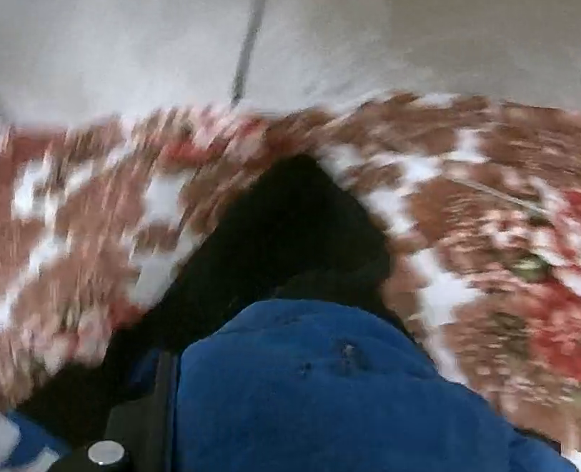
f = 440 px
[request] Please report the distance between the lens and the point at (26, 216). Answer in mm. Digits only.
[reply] 777
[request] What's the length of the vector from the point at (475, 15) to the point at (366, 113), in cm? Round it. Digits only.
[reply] 26
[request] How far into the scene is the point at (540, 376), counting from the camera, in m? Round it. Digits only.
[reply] 0.40
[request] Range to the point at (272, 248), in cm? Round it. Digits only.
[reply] 54
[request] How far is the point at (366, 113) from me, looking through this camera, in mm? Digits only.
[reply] 732
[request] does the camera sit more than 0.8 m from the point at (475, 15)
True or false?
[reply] False.
